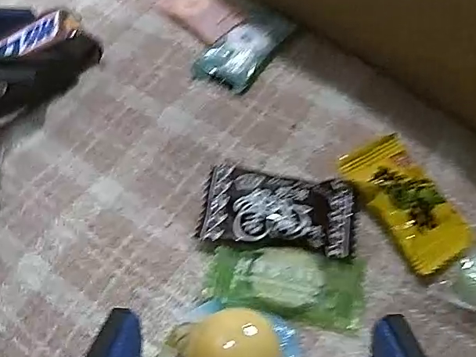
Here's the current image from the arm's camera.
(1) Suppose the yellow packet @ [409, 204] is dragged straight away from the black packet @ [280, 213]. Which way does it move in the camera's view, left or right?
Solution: right
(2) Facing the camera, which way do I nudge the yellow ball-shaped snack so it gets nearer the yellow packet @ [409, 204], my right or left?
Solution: left
